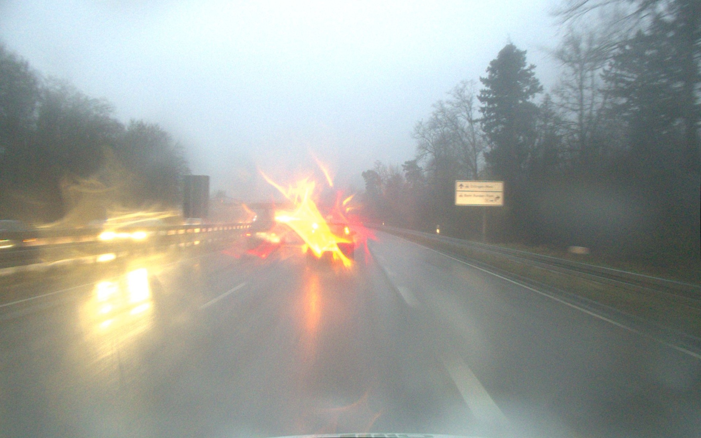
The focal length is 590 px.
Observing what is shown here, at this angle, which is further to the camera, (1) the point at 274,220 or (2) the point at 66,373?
(1) the point at 274,220

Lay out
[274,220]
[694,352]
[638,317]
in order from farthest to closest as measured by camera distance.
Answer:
1. [274,220]
2. [638,317]
3. [694,352]

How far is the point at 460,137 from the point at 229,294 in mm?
33375

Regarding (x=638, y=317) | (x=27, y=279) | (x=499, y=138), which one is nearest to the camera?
(x=638, y=317)

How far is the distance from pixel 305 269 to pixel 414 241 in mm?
25394

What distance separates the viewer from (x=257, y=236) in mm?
27975

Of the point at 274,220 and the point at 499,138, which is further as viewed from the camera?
the point at 499,138

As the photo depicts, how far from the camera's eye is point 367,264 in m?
19.1

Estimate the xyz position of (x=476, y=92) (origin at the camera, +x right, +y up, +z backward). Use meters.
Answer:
(8.66, 8.41, -42.46)

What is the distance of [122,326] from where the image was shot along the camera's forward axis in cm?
810

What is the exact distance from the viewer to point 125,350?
22.4 feet

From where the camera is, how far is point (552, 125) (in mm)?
41749

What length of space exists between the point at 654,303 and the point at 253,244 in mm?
20039

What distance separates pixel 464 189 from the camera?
141ft

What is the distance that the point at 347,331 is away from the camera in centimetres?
800

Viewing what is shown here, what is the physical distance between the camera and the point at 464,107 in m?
42.7

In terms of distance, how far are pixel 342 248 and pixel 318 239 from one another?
838mm

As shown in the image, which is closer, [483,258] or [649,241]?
[649,241]

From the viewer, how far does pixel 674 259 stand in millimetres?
21263

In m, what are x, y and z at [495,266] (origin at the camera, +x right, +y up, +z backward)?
(10.12, -3.54, -42.84)

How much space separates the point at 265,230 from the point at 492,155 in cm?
2109

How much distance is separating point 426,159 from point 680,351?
118 feet

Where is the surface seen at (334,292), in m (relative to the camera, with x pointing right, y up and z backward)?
(-0.71, -2.37, -18.89)
